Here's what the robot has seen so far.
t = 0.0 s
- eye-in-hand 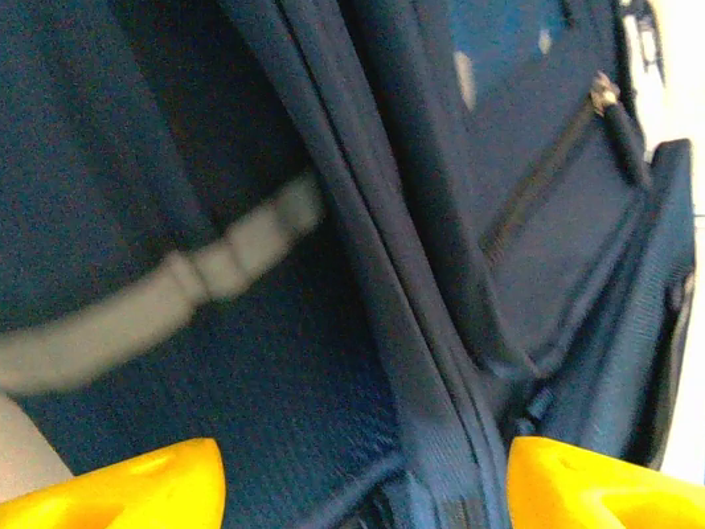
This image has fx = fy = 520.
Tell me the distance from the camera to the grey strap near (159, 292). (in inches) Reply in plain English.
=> 4.6in from the camera.
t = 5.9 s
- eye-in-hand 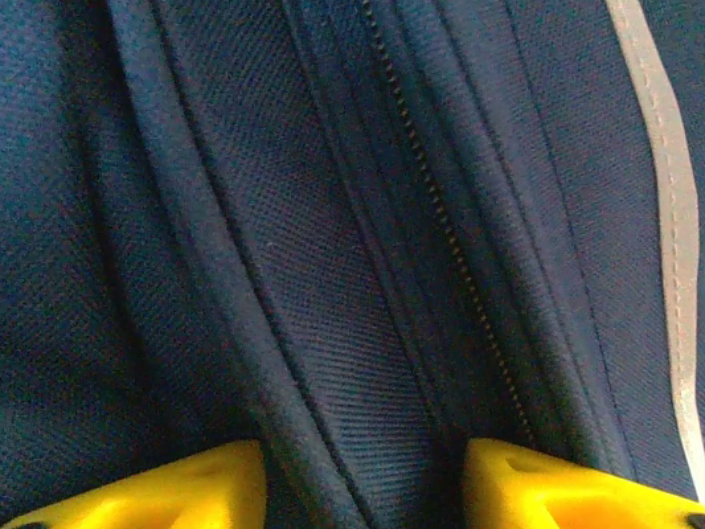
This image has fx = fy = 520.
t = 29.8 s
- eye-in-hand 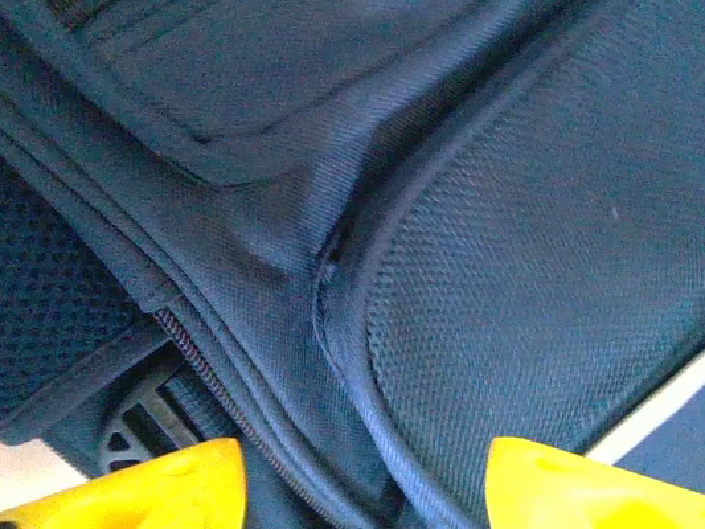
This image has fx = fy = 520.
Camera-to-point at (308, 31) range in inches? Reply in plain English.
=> Somewhere near 4.2in.
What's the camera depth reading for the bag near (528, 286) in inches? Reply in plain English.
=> It's about 5.2in away.
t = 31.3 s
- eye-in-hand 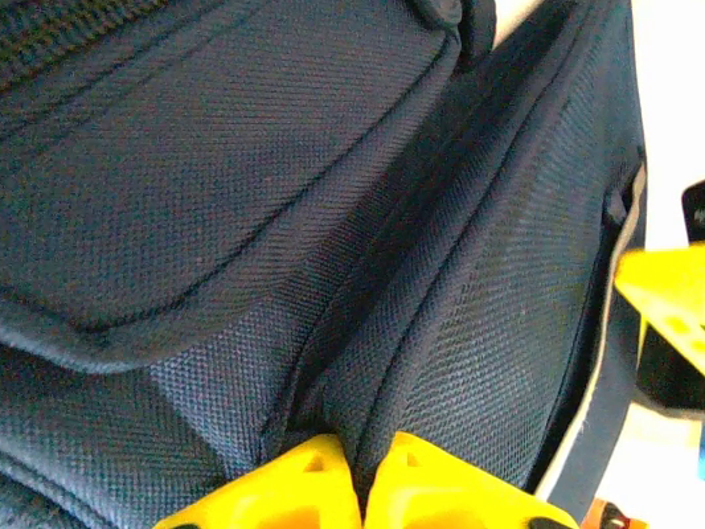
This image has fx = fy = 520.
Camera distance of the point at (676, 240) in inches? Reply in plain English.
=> The point at (676, 240) sits about 24.5in away.
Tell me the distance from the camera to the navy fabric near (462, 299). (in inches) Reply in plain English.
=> About 4.3in from the camera.
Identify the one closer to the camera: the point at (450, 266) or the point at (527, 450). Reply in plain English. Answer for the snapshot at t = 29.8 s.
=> The point at (527, 450) is the nearer one.
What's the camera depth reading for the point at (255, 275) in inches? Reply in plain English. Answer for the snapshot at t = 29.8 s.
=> 4.4in, roughly.
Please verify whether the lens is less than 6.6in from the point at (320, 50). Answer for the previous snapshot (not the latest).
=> yes
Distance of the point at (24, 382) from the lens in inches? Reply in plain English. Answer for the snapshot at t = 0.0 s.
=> It's roughly 4.3in from the lens.
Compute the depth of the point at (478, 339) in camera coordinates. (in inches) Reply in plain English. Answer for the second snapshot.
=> Roughly 3.3in from the viewpoint.
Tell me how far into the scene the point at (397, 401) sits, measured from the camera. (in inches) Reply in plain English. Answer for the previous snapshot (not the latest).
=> I'd say 4.5in.
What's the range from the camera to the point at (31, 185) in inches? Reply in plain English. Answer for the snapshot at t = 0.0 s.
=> Close to 4.0in.
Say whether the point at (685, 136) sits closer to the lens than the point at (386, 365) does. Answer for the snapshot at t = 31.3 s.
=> no
